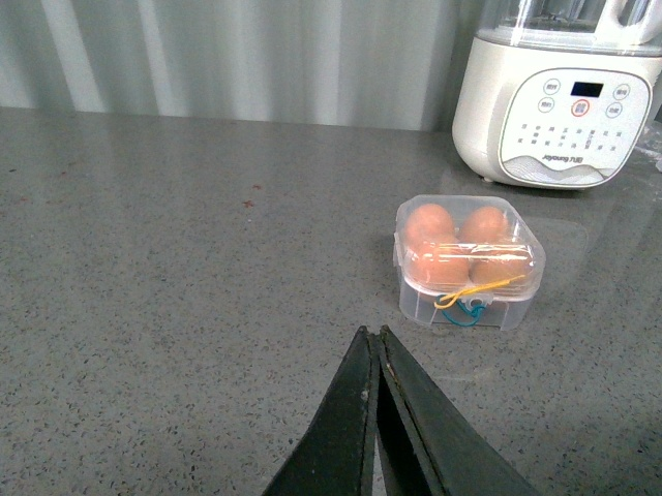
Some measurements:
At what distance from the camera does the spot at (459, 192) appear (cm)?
52.7 cm
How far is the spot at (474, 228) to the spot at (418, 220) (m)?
0.047 m
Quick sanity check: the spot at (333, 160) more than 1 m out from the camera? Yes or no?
no
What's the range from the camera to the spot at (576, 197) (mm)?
534 mm
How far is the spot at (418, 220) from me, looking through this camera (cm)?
33.1 cm
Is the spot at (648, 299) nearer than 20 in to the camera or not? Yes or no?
yes
